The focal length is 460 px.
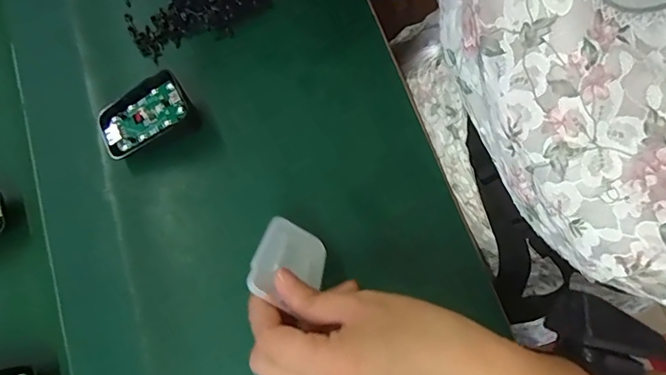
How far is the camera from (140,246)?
1.204ft

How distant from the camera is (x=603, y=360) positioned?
0.848 ft

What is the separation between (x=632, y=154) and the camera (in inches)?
7.66

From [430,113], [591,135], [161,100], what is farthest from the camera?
[430,113]

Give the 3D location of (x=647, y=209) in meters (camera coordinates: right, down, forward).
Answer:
(0.134, 0.009, 0.196)

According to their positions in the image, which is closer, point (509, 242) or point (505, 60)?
point (505, 60)

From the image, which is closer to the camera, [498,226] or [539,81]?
[539,81]

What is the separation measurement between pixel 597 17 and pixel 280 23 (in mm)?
264

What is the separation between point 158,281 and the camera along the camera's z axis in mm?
368

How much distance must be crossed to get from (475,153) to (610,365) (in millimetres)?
161

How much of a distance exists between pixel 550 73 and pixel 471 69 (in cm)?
4.6

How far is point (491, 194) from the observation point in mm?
340

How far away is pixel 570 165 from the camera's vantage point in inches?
8.29

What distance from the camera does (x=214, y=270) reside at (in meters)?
0.39

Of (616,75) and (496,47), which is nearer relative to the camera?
(616,75)

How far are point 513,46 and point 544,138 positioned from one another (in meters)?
0.05

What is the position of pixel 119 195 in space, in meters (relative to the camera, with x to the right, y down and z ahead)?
(-0.167, 0.006, 0.359)

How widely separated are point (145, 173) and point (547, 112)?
0.29 metres

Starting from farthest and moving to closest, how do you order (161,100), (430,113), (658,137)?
(430,113)
(161,100)
(658,137)

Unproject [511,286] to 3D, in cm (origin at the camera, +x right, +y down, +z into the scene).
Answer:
(14.3, 8.0, 36.8)

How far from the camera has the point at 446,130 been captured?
0.35 metres

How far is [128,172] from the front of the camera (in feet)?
1.18

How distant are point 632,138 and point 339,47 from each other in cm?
28.0
